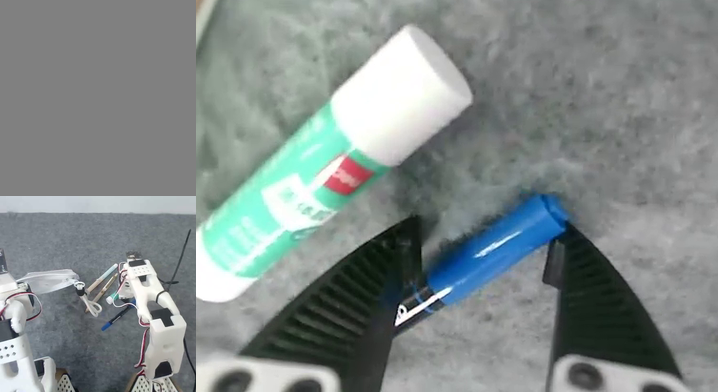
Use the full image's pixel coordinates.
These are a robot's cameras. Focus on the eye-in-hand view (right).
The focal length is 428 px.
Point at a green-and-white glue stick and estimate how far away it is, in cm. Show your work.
Location: (324, 192)
Opposite edges: (287, 140), (344, 204)
Size in pixels = √((344 - 287)² + (204 - 140)²) = 86 px
Real size ≈ 1.8 cm
Distance = focal length × real size / size in pixels = 428 × 1.8 / 86 = 9.0 cm
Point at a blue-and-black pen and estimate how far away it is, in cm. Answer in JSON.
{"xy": [489, 254], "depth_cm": 11.4}
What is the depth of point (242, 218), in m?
0.096
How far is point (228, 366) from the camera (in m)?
0.074
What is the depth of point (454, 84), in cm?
8.8
